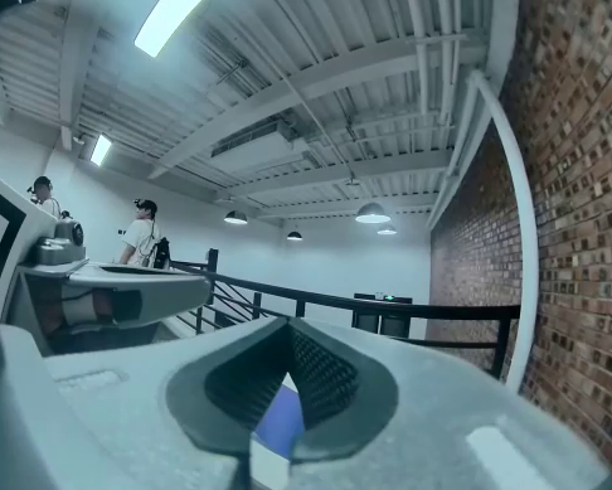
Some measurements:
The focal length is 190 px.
the spot at (223,252) depth value = 5.36m.
Euclidean distance the spot at (194,260) to the spot at (273,155) = 3.71m.
the spot at (268,90) observed depth = 1.56m.
closer to camera (the spot at (194,260) vs the spot at (160,122)) = The spot at (160,122).
the spot at (273,155) depth (from camera) = 2.41m.
Euclidean the spot at (160,122)–the spot at (268,90) = 1.84m.
distance from camera to the spot at (345,111) = 1.93m.
the spot at (241,119) distance from lens = 1.74m.
